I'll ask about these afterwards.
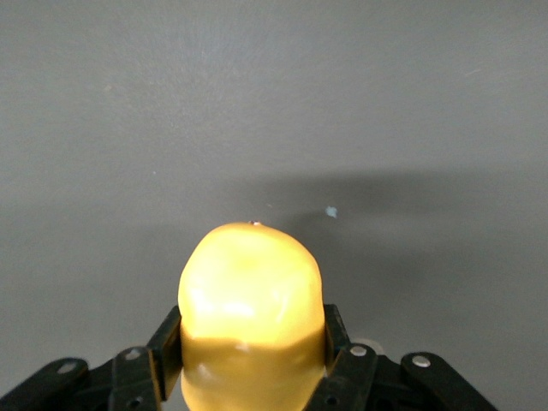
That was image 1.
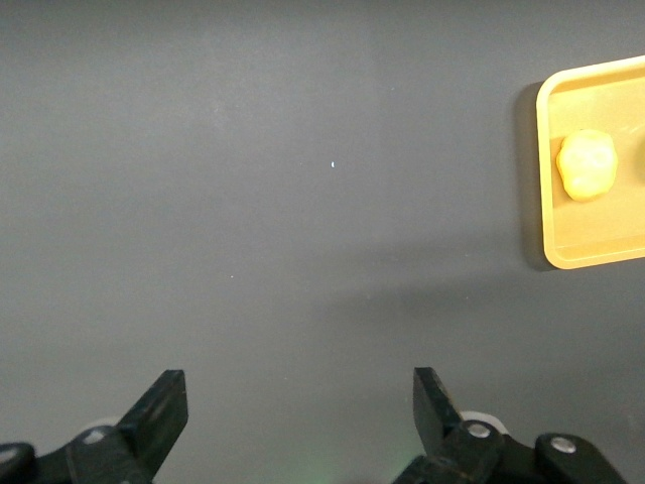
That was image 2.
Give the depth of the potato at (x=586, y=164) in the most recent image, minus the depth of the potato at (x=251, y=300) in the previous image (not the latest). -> 0.367 m
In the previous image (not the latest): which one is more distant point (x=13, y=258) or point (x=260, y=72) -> point (x=13, y=258)
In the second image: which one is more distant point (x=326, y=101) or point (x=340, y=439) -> point (x=340, y=439)
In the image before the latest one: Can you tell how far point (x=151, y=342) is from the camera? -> about 0.124 m
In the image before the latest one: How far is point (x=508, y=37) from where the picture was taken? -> about 0.201 m
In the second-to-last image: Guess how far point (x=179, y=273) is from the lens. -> about 0.243 m
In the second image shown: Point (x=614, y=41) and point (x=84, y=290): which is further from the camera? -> point (x=84, y=290)
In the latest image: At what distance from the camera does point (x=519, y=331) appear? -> about 0.590 m
